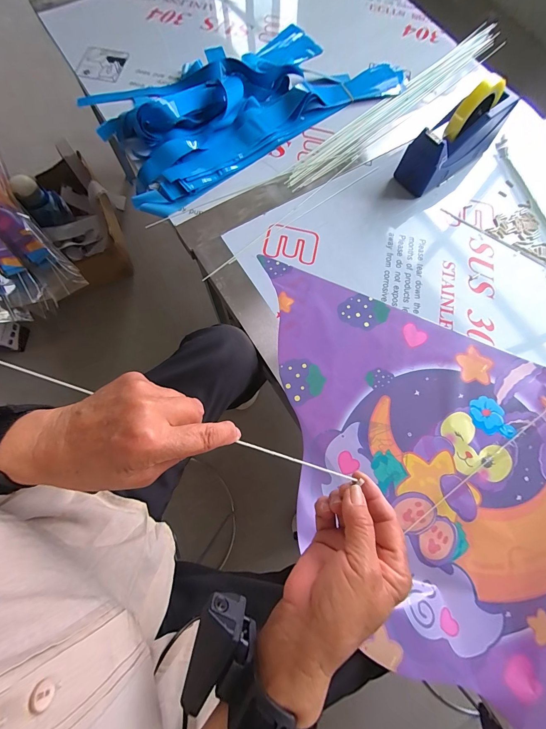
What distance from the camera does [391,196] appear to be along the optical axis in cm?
57.5

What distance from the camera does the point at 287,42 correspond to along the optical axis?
654 mm

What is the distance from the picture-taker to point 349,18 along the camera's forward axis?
2.400 ft

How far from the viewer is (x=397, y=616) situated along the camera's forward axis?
372 millimetres

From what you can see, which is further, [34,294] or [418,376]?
[34,294]

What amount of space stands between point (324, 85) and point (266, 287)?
0.488m

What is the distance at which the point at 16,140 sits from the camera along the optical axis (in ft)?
4.052

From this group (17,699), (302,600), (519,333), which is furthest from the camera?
(519,333)

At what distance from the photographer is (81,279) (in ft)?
2.690

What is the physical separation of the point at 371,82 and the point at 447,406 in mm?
699

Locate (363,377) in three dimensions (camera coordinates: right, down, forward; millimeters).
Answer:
(141, 20, 475)

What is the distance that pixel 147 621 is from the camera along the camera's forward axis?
0.946 ft

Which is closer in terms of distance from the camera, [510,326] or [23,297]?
[510,326]

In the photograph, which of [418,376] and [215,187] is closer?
[418,376]

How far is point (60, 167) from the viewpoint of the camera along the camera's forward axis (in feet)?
3.333

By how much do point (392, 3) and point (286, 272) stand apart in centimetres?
79.8

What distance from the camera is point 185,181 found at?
0.551 metres

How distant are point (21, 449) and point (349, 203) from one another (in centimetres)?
59.6

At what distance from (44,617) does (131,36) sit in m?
1.183

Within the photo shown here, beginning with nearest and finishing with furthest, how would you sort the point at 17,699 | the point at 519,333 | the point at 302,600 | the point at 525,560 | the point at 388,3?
the point at 17,699 < the point at 302,600 < the point at 525,560 < the point at 519,333 < the point at 388,3

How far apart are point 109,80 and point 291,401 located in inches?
31.45

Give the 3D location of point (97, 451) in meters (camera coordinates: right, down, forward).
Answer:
(-0.107, 0.053, 0.189)

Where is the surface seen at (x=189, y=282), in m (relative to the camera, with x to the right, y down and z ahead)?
(-0.284, -0.282, 1.051)
